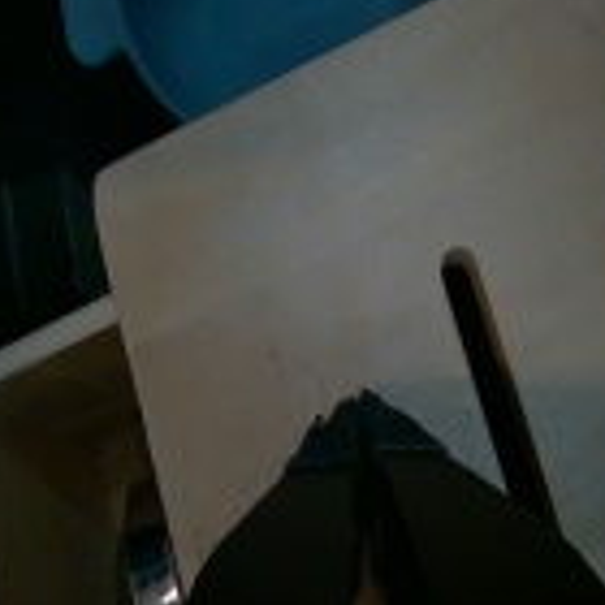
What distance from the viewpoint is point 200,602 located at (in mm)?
79

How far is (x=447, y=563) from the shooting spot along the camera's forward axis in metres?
0.084

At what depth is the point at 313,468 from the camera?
0.115 m

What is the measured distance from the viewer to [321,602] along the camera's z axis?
0.257ft

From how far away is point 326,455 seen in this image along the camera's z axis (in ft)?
0.395

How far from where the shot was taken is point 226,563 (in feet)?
0.284

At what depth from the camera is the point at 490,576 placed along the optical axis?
0.261ft

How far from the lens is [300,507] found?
0.102 meters

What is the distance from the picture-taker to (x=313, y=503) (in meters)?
0.103
